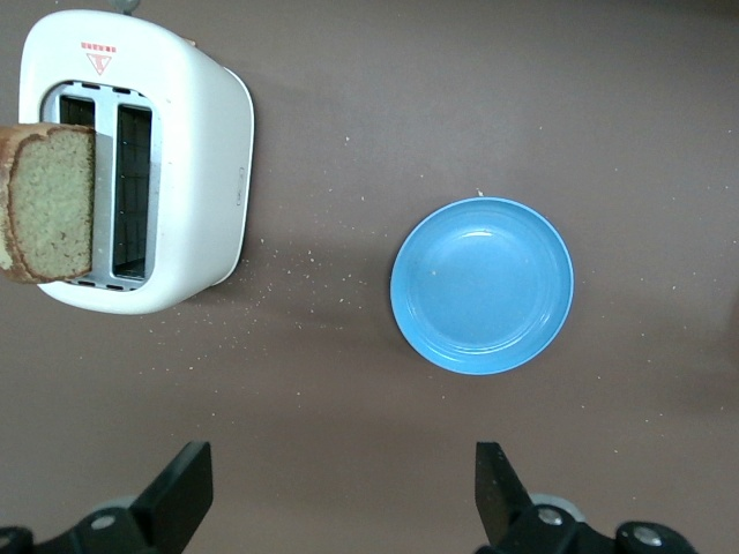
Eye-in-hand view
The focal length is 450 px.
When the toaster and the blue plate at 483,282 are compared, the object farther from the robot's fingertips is the blue plate.
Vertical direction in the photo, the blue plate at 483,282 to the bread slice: up.
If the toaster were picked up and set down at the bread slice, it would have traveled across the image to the left.
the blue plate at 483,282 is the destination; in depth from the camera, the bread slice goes farther
